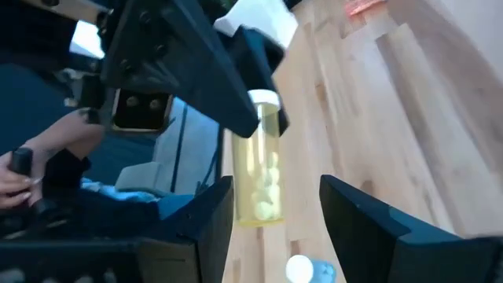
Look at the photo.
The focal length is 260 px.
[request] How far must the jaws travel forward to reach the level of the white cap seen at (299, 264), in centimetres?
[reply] Close to 9.3 centimetres.
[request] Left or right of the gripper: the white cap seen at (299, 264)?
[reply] Should be right.
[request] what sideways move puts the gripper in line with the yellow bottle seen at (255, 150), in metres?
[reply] About 0.011 metres left, I think.
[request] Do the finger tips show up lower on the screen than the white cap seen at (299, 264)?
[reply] No.
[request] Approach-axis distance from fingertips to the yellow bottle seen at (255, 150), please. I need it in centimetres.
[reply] Around 1.9 centimetres to go.
